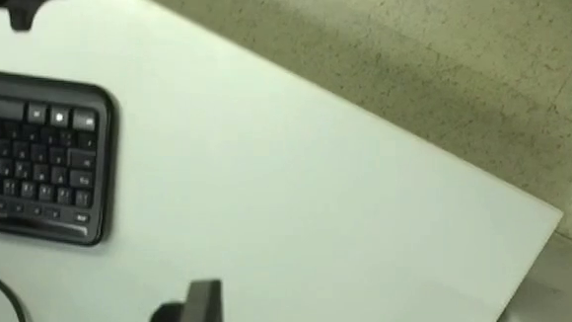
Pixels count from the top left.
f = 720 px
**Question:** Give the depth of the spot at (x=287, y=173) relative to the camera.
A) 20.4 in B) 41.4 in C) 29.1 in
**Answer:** C) 29.1 in

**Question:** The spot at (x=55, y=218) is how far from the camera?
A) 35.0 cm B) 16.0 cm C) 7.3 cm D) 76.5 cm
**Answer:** D) 76.5 cm

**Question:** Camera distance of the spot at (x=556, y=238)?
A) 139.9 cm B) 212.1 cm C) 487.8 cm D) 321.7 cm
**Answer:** A) 139.9 cm

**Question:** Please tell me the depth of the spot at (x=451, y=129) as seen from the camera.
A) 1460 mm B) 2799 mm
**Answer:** A) 1460 mm

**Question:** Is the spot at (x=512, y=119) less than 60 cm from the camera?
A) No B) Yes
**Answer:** A) No

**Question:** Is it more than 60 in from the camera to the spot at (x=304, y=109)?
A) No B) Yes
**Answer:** A) No

